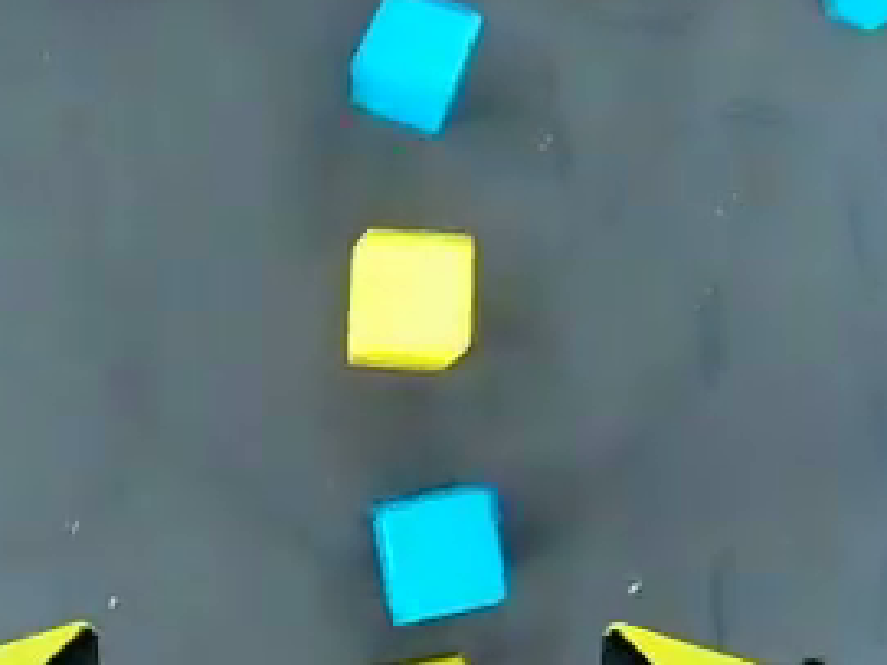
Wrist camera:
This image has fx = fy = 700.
Width across the blue cube at (x=436, y=538), please. 3.1 centimetres
From the camera, how far is the blue cube at (x=436, y=538)? 17.5 centimetres
